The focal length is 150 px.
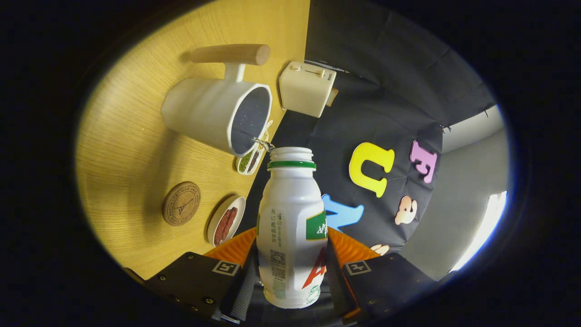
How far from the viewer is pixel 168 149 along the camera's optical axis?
0.141 meters

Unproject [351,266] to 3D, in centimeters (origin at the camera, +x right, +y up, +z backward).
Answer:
(3.4, -6.5, -6.4)

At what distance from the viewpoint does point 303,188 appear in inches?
4.06

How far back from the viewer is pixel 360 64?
65.3 cm

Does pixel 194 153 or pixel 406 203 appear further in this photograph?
pixel 406 203

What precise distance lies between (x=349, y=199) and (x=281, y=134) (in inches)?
21.61

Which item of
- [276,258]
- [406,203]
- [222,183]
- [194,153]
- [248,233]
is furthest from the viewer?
[406,203]

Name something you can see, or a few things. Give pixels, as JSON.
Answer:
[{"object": "light wood-grain desk", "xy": [136, 136]}, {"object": "pale grey wall", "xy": [463, 204]}]

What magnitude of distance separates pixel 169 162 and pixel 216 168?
5.83 inches

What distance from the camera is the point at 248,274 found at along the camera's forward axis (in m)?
0.070

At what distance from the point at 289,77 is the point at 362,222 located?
880mm

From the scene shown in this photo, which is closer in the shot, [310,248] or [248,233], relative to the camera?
[310,248]

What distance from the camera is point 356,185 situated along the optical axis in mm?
769

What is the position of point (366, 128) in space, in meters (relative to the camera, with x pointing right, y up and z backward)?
(0.443, 0.285, -0.797)

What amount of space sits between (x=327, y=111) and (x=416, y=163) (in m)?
0.755

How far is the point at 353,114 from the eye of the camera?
80.1cm

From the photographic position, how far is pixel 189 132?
11.0cm

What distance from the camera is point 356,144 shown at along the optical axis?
0.787 metres
